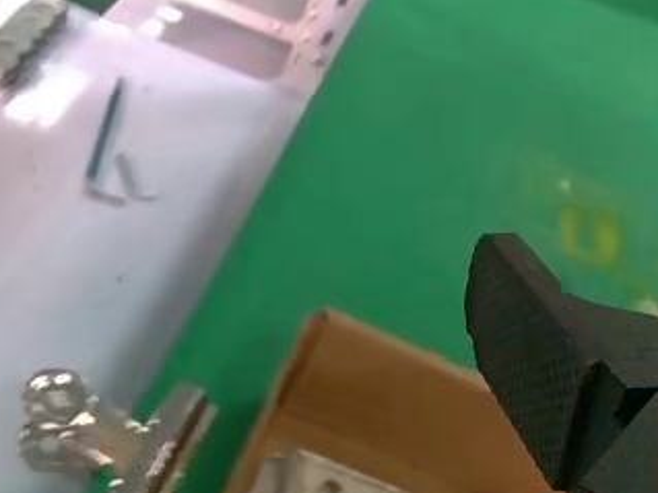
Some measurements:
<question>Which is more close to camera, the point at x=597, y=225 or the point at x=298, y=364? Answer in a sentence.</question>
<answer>The point at x=298, y=364 is closest.</answer>
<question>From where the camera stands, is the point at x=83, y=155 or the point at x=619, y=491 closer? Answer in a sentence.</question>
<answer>The point at x=619, y=491 is in front.</answer>
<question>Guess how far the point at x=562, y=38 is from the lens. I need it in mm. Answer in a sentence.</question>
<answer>That's 657mm.</answer>
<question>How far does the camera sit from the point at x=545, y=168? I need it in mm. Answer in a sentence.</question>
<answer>I'd say 537mm.</answer>
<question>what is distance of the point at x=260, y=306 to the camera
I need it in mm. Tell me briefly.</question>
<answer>Roughly 400mm from the viewpoint.</answer>
